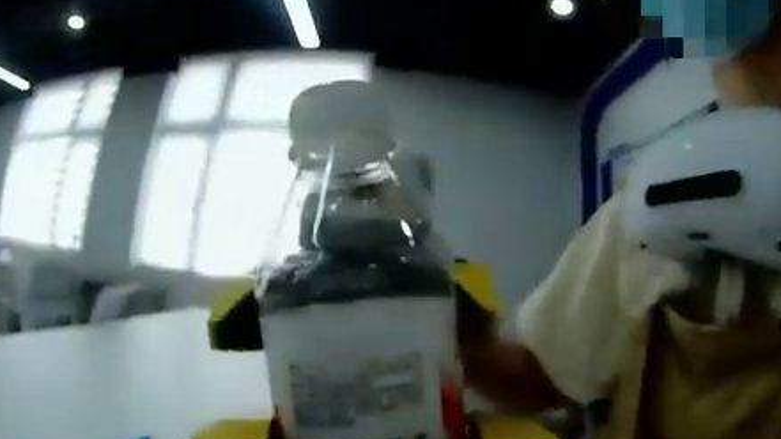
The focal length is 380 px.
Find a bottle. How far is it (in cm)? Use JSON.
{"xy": [358, 303], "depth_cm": 7.8}
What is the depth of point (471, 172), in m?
2.430
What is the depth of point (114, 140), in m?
2.589
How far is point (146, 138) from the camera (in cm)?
256.6
